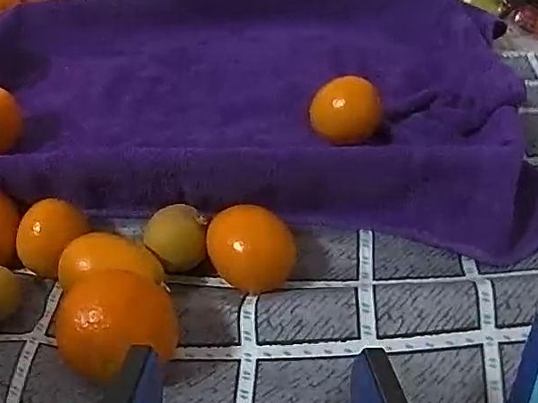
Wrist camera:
Edge to edge, the tangerine seen at (247,241) spans 36 mm.
Looking through the camera, the purple towel is about 318 mm away.
